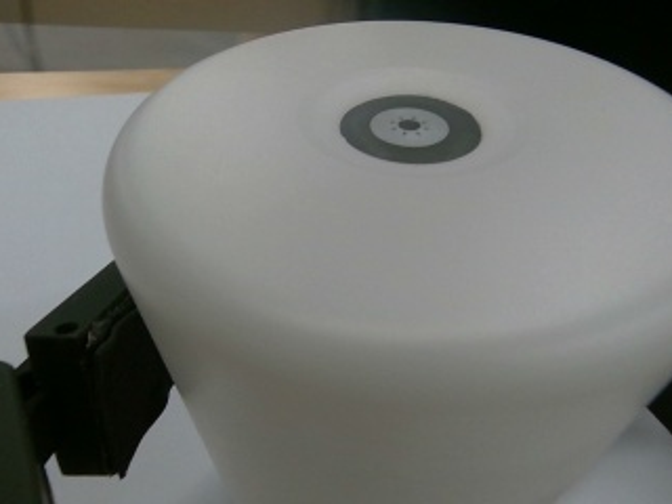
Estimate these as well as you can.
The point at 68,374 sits 6.7 centimetres from the camera.
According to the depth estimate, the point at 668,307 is 4.9 centimetres from the camera.
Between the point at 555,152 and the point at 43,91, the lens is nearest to the point at 555,152.
